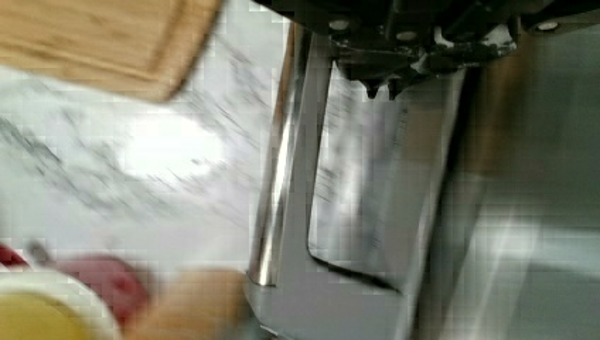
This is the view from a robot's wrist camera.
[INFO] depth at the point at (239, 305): 30.6cm
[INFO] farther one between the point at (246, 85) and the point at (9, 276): the point at (246, 85)
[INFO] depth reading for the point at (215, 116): 35.7cm
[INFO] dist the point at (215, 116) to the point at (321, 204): 11.3cm
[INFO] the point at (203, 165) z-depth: 35.7cm
